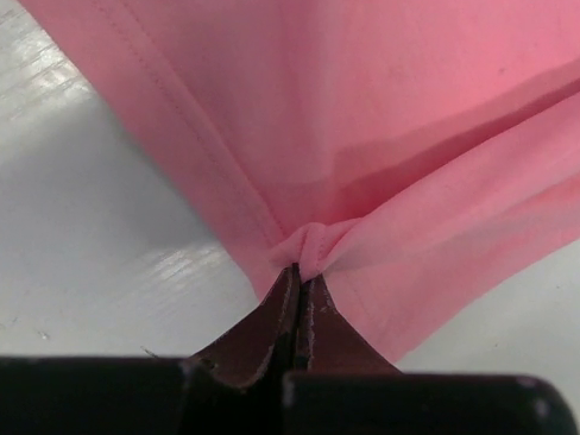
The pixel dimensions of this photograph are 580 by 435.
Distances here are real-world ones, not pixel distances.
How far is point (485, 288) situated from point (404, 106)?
9.8 centimetres

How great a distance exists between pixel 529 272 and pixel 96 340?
0.625 feet

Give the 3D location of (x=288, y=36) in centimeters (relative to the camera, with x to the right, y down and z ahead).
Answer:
(0.0, -5.8, 15.0)

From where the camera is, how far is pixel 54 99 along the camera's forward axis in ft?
0.469

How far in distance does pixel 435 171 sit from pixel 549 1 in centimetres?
7.5

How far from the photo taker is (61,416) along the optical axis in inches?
1.27

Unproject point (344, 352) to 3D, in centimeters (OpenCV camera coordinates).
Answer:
(1.0, 2.4, 8.2)

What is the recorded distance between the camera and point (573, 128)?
0.178 m

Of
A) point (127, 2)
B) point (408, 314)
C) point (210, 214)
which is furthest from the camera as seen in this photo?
point (408, 314)

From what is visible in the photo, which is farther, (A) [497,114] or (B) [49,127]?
(A) [497,114]

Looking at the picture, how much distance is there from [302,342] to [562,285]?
18.9 centimetres

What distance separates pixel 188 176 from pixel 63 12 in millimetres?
58

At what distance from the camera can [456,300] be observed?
0.208 m

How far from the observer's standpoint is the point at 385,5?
0.153 metres

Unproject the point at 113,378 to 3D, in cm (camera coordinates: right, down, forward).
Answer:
(-1.3, 1.2, 3.4)

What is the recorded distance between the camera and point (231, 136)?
15.8 cm

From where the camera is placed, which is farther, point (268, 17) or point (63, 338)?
point (63, 338)

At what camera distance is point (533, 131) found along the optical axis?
17.8 cm

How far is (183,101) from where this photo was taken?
0.150 meters

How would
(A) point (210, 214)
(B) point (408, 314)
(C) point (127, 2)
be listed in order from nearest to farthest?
(C) point (127, 2)
(A) point (210, 214)
(B) point (408, 314)

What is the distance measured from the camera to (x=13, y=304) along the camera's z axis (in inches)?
6.44

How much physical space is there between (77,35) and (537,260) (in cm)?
20.5

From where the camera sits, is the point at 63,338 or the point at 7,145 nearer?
the point at 7,145
